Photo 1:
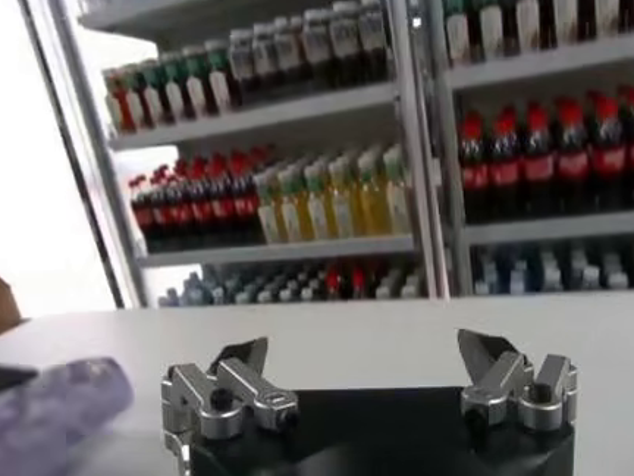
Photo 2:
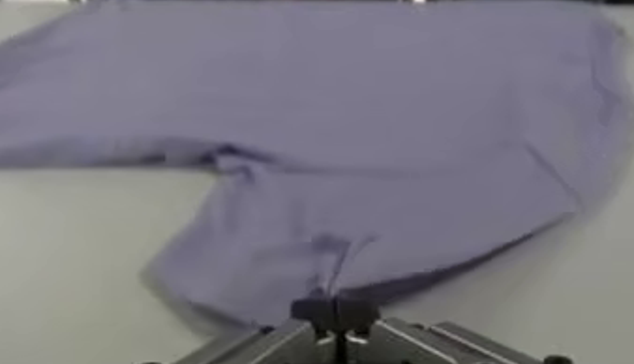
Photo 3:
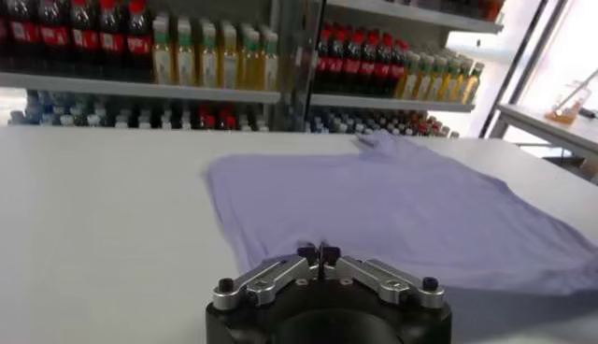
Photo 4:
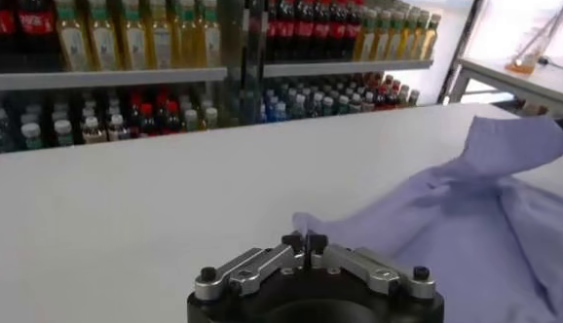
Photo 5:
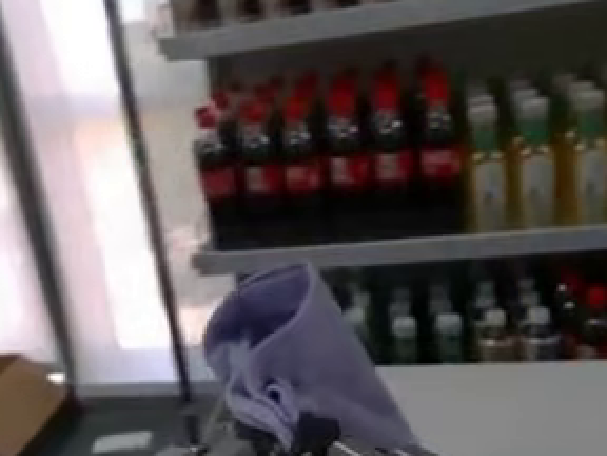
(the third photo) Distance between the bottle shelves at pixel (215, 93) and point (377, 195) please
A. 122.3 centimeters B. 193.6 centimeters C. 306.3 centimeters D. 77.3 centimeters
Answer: D
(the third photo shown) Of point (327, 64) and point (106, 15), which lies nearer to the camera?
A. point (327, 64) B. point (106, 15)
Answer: B
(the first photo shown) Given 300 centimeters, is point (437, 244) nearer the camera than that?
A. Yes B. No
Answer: A
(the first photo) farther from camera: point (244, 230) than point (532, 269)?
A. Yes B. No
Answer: A
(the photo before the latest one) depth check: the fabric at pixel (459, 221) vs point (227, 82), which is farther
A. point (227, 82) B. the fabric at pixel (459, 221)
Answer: A
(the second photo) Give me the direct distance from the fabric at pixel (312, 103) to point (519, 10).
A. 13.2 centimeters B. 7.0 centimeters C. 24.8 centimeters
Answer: C
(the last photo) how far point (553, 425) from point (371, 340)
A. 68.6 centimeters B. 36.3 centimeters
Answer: A
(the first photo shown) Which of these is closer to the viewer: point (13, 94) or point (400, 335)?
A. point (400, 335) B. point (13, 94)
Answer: A
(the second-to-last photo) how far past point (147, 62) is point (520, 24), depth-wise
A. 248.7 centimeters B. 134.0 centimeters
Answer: B
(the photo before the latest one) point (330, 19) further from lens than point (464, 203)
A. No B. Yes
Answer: B
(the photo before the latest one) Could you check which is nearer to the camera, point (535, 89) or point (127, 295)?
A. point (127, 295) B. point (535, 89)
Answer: A
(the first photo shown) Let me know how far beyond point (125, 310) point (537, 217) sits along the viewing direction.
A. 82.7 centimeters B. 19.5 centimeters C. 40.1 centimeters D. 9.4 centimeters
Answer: B
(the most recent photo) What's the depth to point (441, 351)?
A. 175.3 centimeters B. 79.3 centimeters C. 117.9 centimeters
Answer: C
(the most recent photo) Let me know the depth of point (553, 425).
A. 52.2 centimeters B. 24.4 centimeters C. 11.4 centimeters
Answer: A
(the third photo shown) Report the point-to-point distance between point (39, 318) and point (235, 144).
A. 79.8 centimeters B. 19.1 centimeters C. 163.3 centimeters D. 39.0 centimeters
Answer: D
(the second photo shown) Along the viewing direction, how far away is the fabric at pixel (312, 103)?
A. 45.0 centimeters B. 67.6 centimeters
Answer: A
